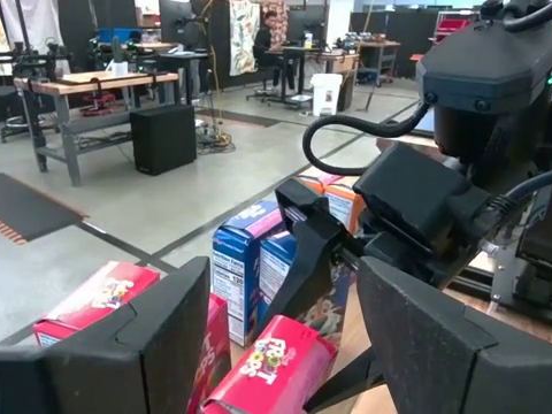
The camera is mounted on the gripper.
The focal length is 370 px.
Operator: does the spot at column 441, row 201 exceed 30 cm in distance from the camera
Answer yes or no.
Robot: No.
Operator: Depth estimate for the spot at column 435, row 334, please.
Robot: The spot at column 435, row 334 sits about 7.0 cm away.
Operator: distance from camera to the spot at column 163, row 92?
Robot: Close to 414.8 cm.
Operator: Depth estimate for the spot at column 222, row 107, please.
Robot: Estimated at 617.7 cm.
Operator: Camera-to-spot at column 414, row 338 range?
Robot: Roughly 7.7 cm from the viewpoint.
